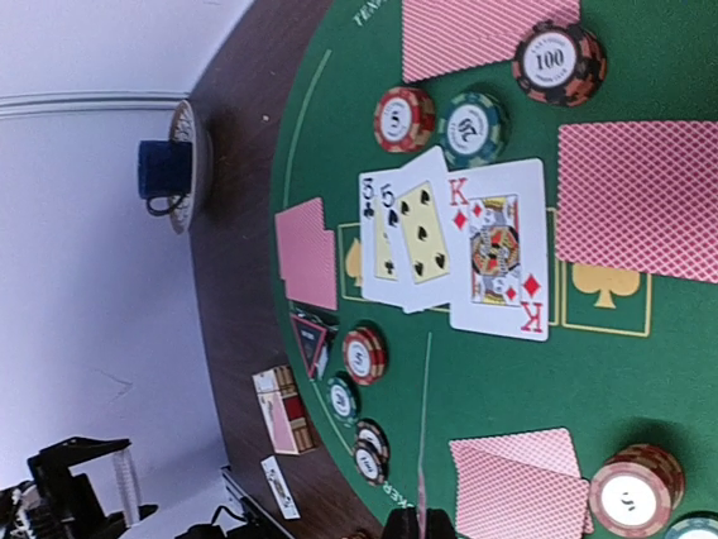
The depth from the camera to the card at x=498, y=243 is 8 inches.
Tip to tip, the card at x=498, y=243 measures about 3 inches.
